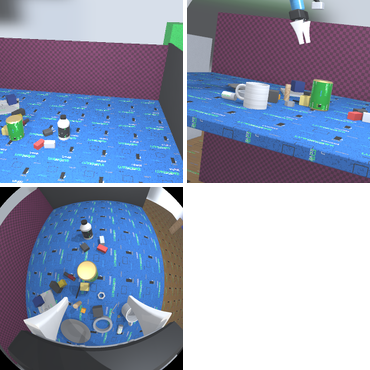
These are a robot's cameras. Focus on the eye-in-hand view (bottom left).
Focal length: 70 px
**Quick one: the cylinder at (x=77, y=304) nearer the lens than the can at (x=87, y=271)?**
no

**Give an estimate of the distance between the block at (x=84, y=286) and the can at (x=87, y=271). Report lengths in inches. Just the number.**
3.7

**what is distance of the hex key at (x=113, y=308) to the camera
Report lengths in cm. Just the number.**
32.5

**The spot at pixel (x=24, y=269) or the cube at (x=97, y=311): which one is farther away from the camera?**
spot at pixel (x=24, y=269)

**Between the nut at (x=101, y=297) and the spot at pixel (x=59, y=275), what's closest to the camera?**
nut at (x=101, y=297)

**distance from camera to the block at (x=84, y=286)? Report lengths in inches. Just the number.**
12.6

